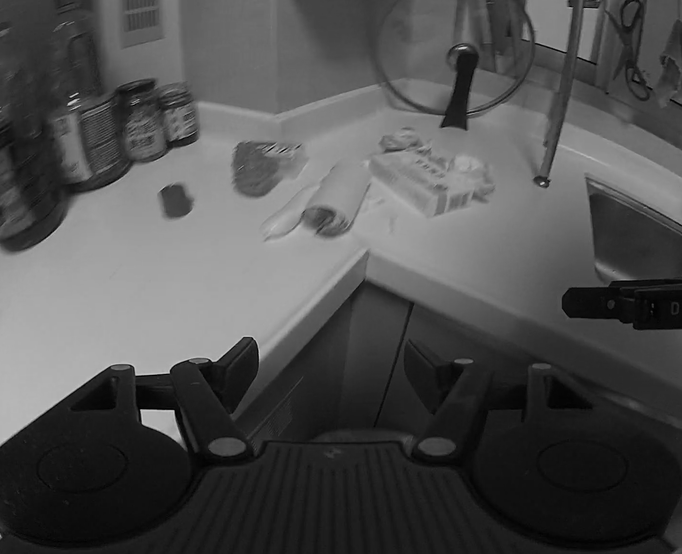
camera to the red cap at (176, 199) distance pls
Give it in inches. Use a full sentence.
The red cap at (176, 199) appears at a camera distance of 14.0 inches.

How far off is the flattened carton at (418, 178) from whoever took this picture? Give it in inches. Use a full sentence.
The camera is separated from the flattened carton at (418, 178) by 15.8 inches.

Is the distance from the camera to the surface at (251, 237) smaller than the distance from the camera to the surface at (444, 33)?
yes

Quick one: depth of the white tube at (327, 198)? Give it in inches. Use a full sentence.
Relative to the camera, the white tube at (327, 198) sits at a depth of 13.7 inches.

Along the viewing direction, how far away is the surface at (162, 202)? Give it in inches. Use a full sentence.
The camera sees the surface at (162, 202) at a depth of 13.9 inches.

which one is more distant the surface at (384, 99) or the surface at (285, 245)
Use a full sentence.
Of the surface at (384, 99) and the surface at (285, 245), the one with the larger depth is the surface at (384, 99).

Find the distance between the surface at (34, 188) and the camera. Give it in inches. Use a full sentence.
In camera coordinates, the surface at (34, 188) has a depth of 11.5 inches.

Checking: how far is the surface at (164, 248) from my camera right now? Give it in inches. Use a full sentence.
The distance from the camera to the surface at (164, 248) is 12.8 inches.

